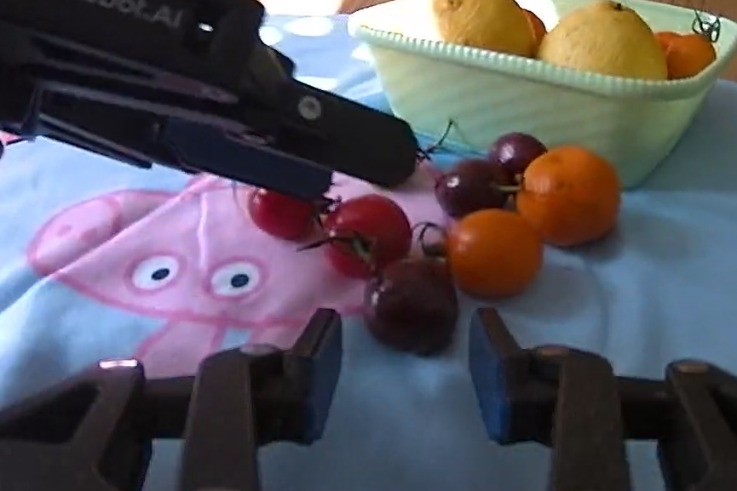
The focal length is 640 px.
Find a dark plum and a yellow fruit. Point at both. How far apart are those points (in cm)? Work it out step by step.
Dark plum: at (409, 301), depth ≈ 17.8 cm
Yellow fruit: at (603, 36), depth ≈ 27.9 cm
Gap in the image plane ≈ 13.5 cm
Depth gap = 27.9 - 17.8 = 10.1 cm
Total distance = √(gap in the image plane² + depth gap²) = √(13.5² + 10.1²) = 16.9 cm
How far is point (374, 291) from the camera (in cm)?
18.2
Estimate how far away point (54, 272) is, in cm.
22.0
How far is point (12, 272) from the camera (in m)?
0.218
